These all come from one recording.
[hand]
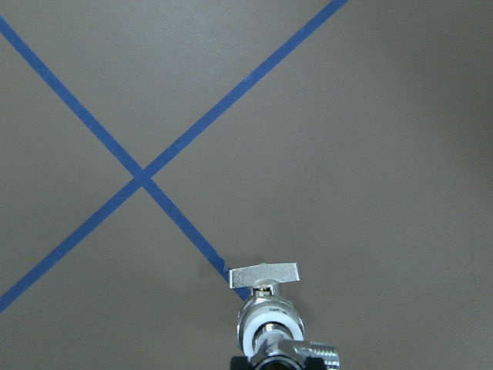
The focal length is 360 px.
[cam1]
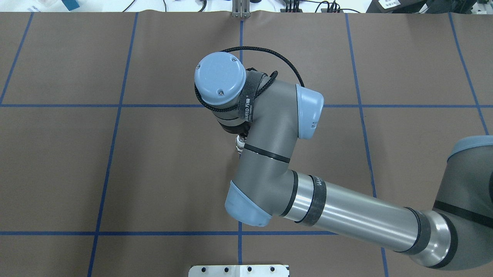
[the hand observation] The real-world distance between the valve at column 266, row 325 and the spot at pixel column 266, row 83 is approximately 20 cm.
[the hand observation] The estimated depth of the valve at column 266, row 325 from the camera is 20 cm.
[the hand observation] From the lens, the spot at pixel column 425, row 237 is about 29 cm away.
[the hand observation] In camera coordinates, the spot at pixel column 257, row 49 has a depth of 32 cm.
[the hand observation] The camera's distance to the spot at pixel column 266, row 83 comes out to 31 cm.
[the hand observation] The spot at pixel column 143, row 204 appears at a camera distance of 30 cm.
